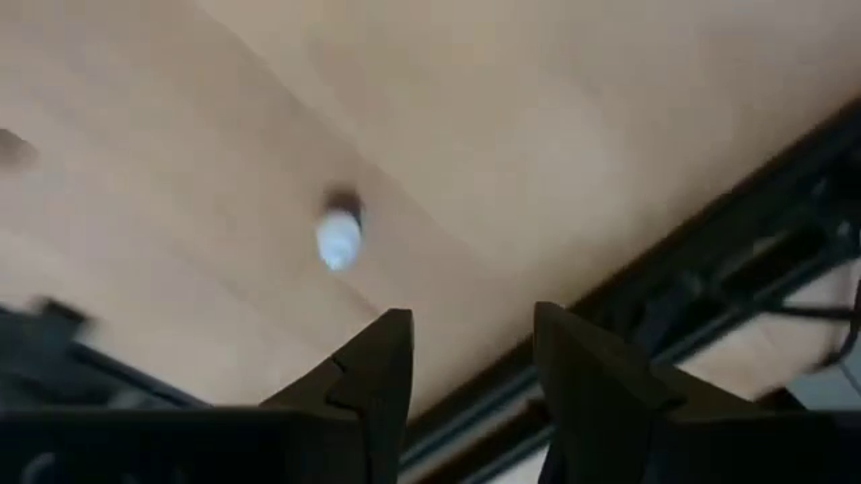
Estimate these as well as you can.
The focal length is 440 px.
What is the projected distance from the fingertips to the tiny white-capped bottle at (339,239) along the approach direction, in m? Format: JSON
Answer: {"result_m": 0.074}
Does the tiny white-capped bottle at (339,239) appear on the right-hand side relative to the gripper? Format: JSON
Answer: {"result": false}
